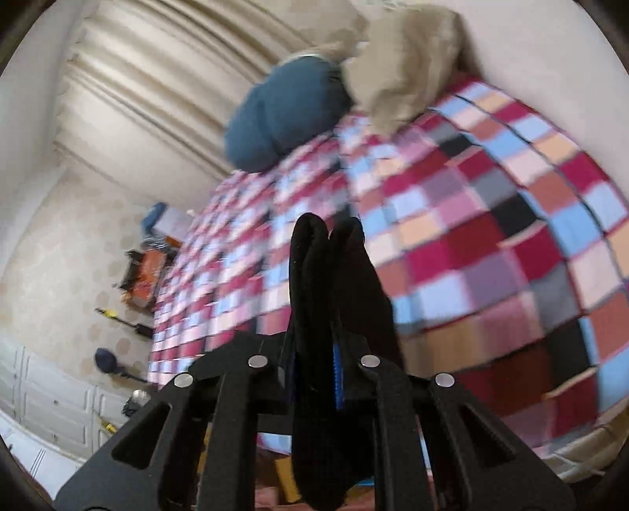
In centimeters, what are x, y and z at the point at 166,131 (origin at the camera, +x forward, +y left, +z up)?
(151.3, 120.4, 100.5)

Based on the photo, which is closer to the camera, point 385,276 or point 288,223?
point 385,276

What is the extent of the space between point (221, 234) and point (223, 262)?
237mm

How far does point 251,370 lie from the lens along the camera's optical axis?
0.07m

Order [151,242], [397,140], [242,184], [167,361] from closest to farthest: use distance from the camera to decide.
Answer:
[397,140], [167,361], [242,184], [151,242]

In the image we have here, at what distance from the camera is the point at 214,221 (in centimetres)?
128.8

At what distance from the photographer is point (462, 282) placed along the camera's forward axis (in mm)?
274

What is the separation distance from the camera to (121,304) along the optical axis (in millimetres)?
1875

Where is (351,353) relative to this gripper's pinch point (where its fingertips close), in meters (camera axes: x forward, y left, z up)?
(-0.048, -0.012, 0.001)

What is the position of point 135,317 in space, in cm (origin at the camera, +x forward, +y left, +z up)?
(194.8, 187.1, -65.4)

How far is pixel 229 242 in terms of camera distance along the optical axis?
0.96m

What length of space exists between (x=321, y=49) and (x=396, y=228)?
0.94m

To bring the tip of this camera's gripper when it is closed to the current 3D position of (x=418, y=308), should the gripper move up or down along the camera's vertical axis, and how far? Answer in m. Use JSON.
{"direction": "down", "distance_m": 0.039}

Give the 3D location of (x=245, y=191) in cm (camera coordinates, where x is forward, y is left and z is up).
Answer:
(112.4, 33.8, 30.9)

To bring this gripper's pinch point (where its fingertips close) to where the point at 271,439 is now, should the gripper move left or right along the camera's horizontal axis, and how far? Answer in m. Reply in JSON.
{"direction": "left", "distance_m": 0.084}

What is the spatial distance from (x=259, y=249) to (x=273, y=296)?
218 millimetres

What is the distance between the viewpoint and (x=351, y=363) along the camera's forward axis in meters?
0.08

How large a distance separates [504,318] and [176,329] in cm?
123.6

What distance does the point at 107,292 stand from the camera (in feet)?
5.91

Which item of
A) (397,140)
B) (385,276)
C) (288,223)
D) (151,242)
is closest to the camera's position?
(385,276)

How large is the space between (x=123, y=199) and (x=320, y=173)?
2.74m

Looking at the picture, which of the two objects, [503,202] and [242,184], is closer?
[503,202]

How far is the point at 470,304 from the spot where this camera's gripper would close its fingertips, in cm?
23.2

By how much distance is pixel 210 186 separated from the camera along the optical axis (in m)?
1.95

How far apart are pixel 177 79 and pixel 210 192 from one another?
107.5cm

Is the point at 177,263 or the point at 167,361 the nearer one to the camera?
the point at 167,361

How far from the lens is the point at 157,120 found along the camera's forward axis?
1428mm
